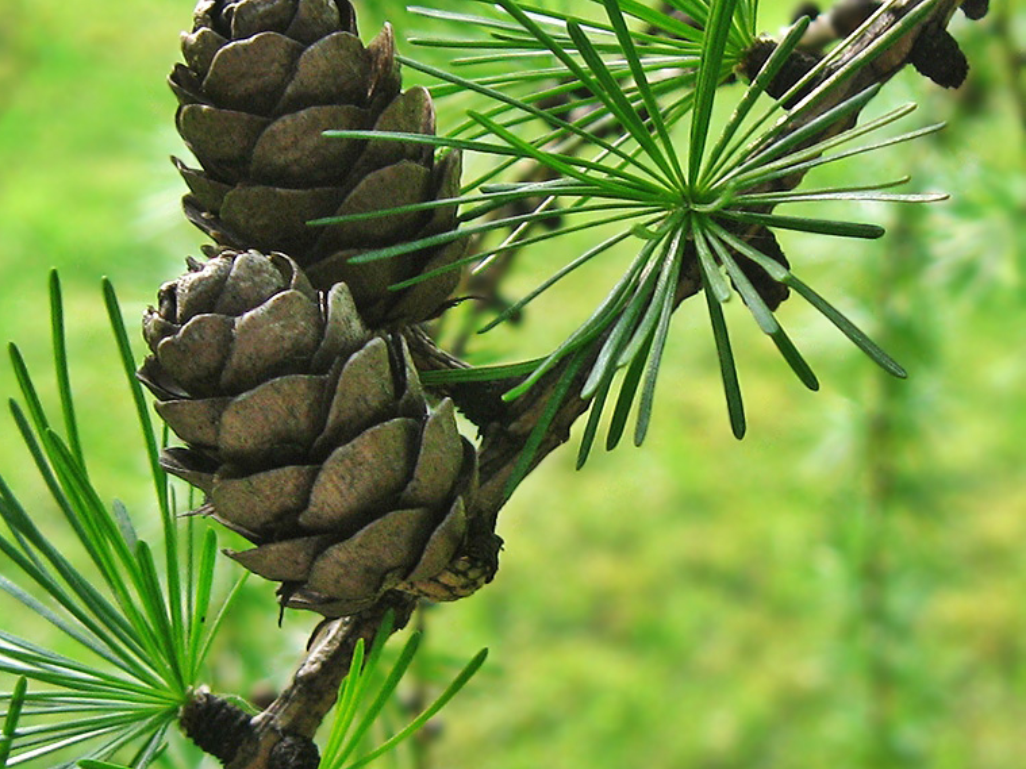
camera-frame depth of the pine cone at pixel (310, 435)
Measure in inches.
5.2 inches

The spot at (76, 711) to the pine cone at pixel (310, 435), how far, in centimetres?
3.1 centimetres

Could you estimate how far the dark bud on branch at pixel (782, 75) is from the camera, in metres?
0.148 metres

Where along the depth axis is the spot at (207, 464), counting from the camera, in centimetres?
13.4 centimetres

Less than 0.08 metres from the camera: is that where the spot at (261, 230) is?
No

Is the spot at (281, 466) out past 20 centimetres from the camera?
No

